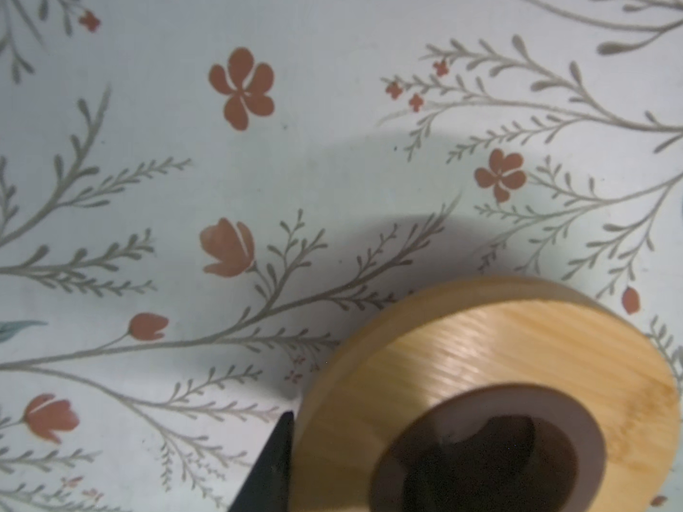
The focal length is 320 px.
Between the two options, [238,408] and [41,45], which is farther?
[238,408]

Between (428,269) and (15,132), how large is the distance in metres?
0.113

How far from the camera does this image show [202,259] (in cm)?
9.3

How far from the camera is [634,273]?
0.105 meters

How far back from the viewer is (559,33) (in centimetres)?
8.4

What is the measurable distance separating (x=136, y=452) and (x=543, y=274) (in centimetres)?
14.1

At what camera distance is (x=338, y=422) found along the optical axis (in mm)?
72

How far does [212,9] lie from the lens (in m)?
0.077

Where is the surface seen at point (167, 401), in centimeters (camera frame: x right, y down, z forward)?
(-5.4, 4.2, 10.4)

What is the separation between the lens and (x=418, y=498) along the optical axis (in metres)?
0.072

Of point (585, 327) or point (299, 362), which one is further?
point (299, 362)

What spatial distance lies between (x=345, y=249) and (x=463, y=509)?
61 millimetres

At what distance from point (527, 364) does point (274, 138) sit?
0.079m

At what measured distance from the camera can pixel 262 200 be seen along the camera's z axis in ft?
0.295

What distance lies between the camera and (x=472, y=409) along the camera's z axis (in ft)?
0.238

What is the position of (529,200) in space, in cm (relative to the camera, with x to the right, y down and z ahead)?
(5.7, -1.6, 9.5)

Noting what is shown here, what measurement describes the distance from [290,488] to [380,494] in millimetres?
22

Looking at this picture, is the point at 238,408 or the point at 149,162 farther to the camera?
the point at 238,408

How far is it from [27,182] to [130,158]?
0.027m

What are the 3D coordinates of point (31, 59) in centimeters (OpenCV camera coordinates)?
(-7.4, -4.4, 7.8)

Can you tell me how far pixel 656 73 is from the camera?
88mm
